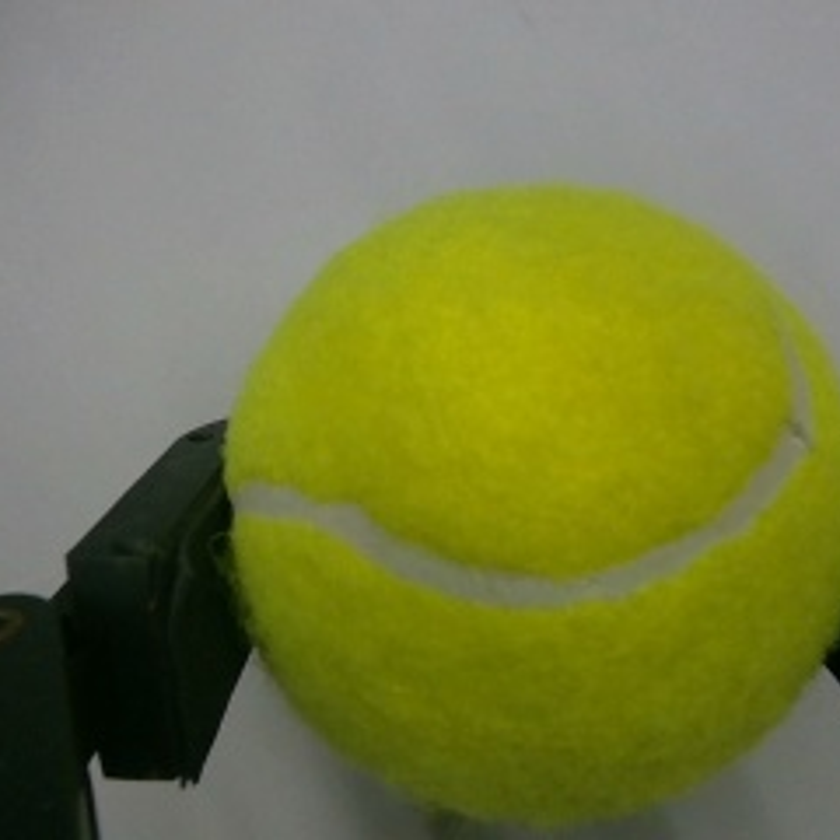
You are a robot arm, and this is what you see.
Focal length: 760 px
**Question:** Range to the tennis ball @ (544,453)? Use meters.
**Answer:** 0.059 meters.

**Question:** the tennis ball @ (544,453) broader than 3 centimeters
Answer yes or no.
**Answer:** Yes.

